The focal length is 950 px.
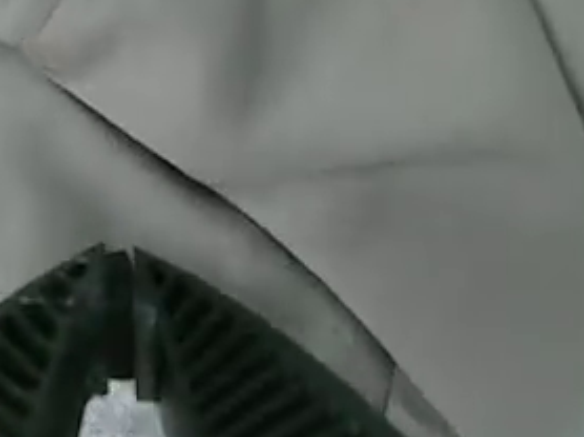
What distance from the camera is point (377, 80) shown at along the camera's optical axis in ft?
0.563

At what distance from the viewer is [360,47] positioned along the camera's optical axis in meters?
0.170

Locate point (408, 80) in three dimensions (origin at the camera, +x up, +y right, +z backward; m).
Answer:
(0.025, 0.021, -0.172)

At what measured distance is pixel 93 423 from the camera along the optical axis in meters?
0.252

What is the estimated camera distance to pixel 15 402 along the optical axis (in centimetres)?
10.1

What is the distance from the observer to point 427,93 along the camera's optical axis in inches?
6.80

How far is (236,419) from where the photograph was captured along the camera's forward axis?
0.102 m

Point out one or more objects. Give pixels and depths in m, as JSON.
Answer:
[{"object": "olive shirt", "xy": [372, 11], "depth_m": 0.168}]

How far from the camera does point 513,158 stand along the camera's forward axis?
0.178 meters

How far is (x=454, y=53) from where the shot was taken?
17.0 cm

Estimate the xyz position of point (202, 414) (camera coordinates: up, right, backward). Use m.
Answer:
(-0.021, -0.010, -0.104)
